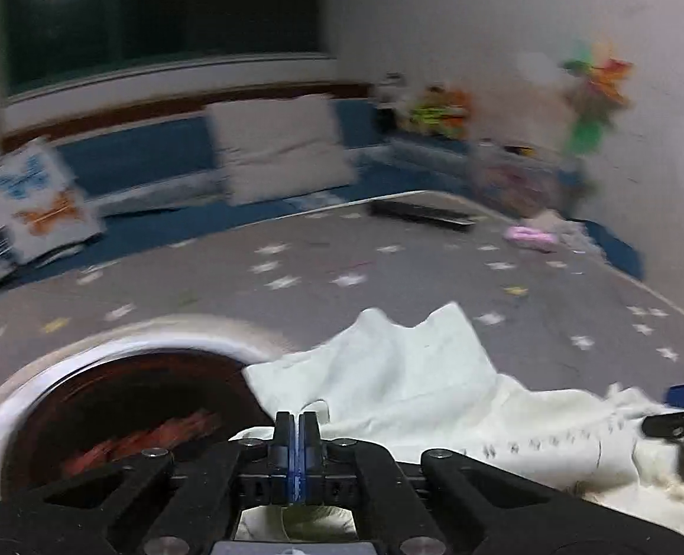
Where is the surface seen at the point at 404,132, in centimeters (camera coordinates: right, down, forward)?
(32.1, -72.4, 210.5)

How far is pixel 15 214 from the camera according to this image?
1191 millimetres

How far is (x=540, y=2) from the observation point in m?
1.388

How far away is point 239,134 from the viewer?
1741 millimetres

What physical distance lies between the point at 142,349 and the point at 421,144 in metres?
1.832

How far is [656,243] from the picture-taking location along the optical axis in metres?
1.302

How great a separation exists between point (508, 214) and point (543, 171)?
22.1cm

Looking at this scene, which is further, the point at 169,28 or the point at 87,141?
the point at 169,28

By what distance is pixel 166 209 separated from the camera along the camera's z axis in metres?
1.708

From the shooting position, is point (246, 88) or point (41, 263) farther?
point (246, 88)

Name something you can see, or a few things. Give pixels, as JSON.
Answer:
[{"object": "pale green garment", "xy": [417, 380]}]

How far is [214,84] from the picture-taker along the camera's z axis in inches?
90.59

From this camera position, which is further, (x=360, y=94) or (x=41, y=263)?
(x=360, y=94)

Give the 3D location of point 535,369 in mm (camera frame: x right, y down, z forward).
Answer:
(166, 74, 343)

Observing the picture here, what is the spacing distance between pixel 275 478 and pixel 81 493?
0.146ft

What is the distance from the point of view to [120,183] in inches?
63.66

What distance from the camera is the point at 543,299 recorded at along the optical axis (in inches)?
17.56

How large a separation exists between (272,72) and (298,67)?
18.6cm
